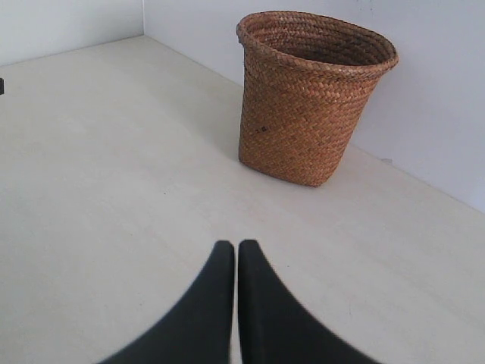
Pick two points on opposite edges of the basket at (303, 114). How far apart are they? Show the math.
Real size ≈ 30.8 cm
Edge pixels: (273, 177), (326, 16)
Apparent size = √((326 - 273)² + (177 - 16)²) = 169 px
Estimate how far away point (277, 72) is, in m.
0.534
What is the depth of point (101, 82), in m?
0.886
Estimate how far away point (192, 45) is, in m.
1.005
